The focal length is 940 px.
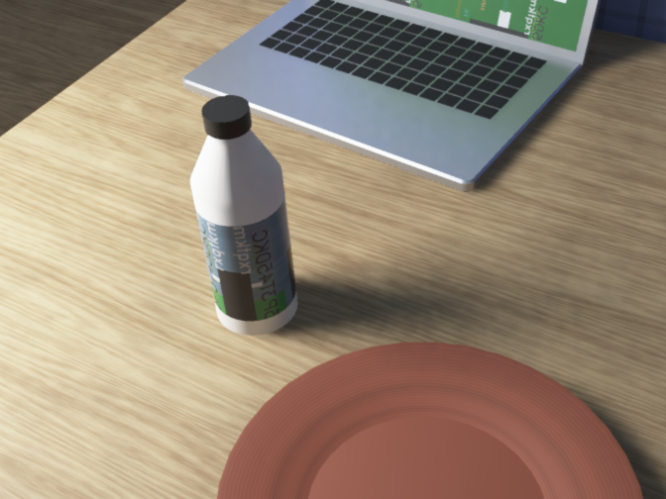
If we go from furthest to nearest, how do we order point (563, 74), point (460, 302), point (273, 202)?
point (563, 74)
point (460, 302)
point (273, 202)

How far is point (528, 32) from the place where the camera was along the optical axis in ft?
2.993

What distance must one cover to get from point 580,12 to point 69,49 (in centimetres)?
211.6

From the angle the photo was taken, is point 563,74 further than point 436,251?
Yes

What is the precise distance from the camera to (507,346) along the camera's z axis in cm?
65.5

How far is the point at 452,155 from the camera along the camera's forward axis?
0.799 m

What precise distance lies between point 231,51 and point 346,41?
4.60 inches

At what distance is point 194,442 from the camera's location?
1.999ft

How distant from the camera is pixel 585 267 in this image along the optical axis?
2.322 ft

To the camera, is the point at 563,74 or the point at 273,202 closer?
the point at 273,202

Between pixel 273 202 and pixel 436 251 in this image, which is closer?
pixel 273 202

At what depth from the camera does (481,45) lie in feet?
3.042

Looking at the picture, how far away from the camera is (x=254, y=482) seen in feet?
1.864

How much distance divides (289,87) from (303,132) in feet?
0.208

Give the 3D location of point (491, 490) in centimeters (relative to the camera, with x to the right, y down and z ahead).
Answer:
(9.5, 14.5, 56.6)

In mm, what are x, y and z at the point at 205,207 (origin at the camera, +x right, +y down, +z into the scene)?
(-82, -27, 604)

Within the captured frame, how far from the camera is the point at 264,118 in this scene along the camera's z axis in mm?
877

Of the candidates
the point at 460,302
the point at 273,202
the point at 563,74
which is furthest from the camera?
the point at 563,74

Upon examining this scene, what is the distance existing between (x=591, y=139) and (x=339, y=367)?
34.4 cm

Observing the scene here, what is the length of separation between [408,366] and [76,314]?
256 mm

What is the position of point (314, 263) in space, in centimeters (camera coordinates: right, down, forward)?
(-1.4, 1.1, 72.8)

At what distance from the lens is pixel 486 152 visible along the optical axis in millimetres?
800

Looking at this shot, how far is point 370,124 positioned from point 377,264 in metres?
0.171
